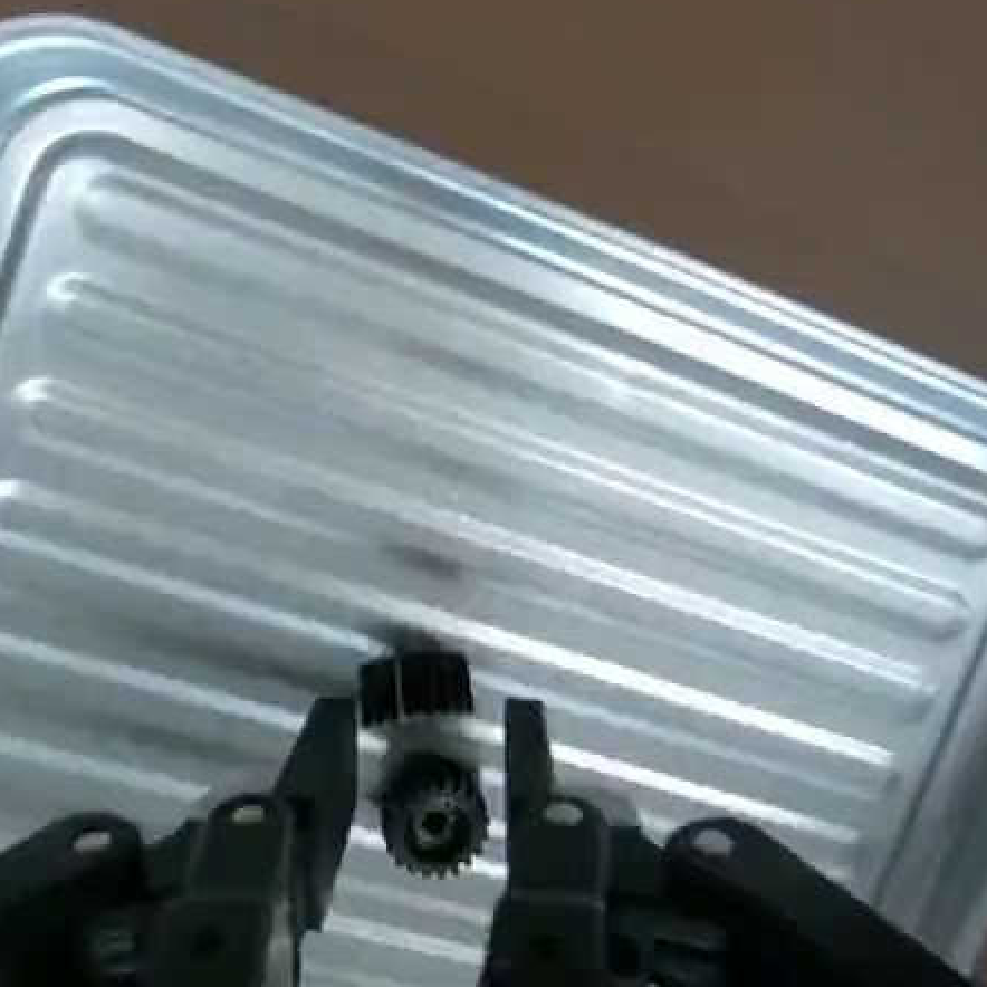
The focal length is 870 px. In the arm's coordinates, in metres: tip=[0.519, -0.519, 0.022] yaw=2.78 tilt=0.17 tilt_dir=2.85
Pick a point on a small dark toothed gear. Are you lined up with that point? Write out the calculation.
Small dark toothed gear: at (427, 822)
Spot straight below the gripper: (426, 714)
Error right in the image ~ -0.001 m
Error up in the image ~ -0.024 m
Image right, in the arm's axes = (cos(yaw), sin(yaw)) = (cos(2.78), sin(2.78)) = (-0.935, 0.354)
Image up, in the arm's axes = (-sin(yaw), cos(yaw)) = (-0.354, -0.935)
Move = error right * image right + error up * image up = -0.001 * (-0.935, 0.354) + (-0.024) * (-0.354, -0.935) = (0.009, 0.022) m
Target = tip + move = (0.519, -0.519) + (0.009, 0.022) = (0.528, -0.497) m
Distance to move = sqrt(0.009**2 + 0.022**2) = 0.024 m
Lined up (within 0.02 m)? 0.024 >= 0.02, so no
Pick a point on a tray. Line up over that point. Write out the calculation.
Tray: at (499, 318)
Spot straight below the gripper: (426, 714)
Error right in the image ~ 0.016 m
Error up in the image ~ 0.077 m
Image right, in the arm's axes = (cos(yaw), sin(yaw)) = (cos(2.78), sin(2.78)) = (-0.935, 0.354)
Image up, in the arm's axes = (-sin(yaw), cos(yaw)) = (-0.354, -0.935)
Move = error right * image right + error up * image up = 0.016 * (-0.935, 0.354) + 0.077 * (-0.354, -0.935) = (-0.042, -0.066) m
Target = tip + move = (0.519, -0.519) + (-0.042, -0.066) = (0.477, -0.585) m
Distance to move = sqrt((-0.042)**2 + (-0.066)**2) = 0.078 m
Lined up to begin with (within 0.02 m)? 0.078 >= 0.02, so no
